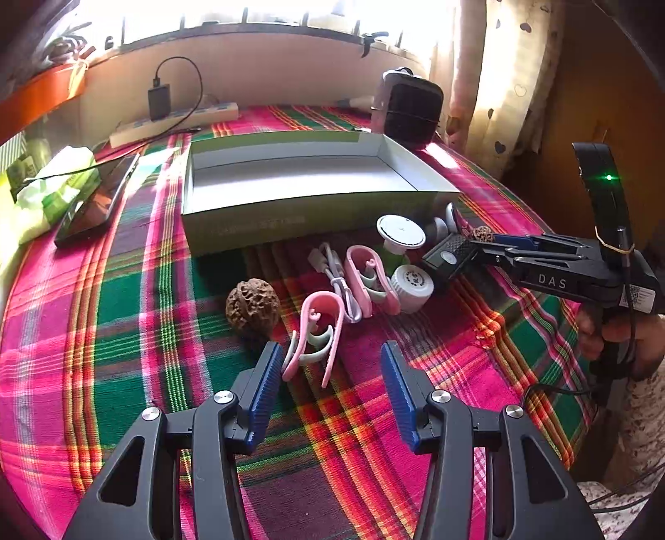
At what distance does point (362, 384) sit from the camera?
0.124 m

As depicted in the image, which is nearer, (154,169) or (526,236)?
(526,236)

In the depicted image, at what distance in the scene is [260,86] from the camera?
1.457ft

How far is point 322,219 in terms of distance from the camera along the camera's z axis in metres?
0.180

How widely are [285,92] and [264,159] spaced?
0.383 meters

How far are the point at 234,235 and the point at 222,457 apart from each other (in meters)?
0.138

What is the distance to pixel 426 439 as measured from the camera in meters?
0.062

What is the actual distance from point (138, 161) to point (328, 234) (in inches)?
11.29

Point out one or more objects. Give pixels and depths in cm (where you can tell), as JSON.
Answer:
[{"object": "white cable", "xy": [336, 274]}, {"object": "pink clip", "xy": [318, 332], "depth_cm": 13.4}, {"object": "brown walnut", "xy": [252, 305], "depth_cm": 12.2}, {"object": "empty green-sided box", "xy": [299, 179], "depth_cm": 24.3}, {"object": "phone", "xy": [98, 200]}]

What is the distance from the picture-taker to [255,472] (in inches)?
3.40

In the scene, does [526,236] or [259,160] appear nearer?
[526,236]

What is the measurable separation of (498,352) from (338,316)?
119 millimetres

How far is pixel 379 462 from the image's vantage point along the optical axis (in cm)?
9.7

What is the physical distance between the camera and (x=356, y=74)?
49.8 cm

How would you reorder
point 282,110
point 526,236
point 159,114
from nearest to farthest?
point 526,236, point 159,114, point 282,110

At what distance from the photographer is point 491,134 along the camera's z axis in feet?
2.308

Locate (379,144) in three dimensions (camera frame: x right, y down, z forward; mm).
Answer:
(63, -186, 306)

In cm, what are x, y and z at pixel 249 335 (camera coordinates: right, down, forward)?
(-4.3, 2.8, 12.8)
